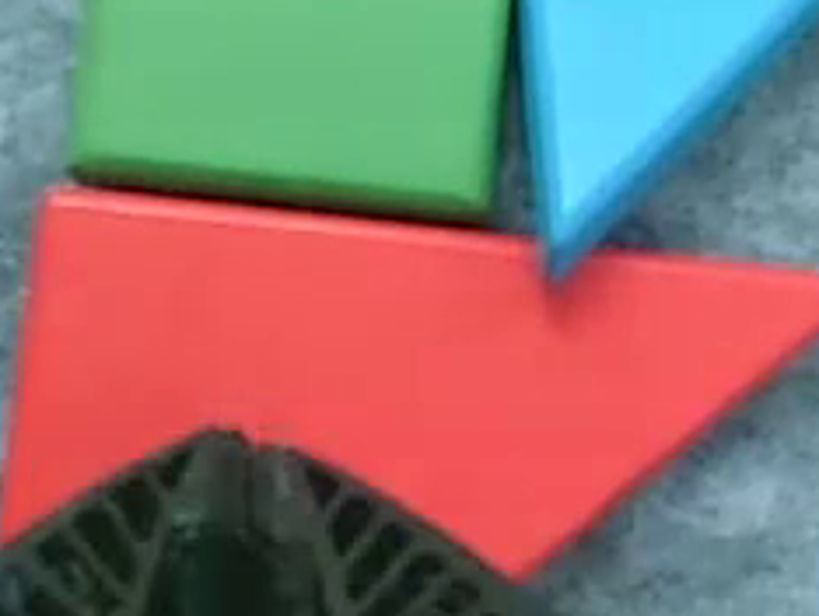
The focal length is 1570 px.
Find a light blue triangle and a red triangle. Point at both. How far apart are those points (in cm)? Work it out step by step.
Light blue triangle: at (666, 1), depth: about 12.8 cm
Red triangle: at (502, 397), depth: about 12.6 cm
Gap in the image plane: about 3.5 cm
Depth gap = 12.8 - 12.6 = 0.2 cm
Straight-line distance = sqrt(gap in the image plane^2 + depth gap^2) = sqrt(3.5^2 + 0.2^2) = 3.5 cm
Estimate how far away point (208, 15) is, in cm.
13.0
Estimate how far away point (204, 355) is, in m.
0.126
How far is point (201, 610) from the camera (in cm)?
10.9
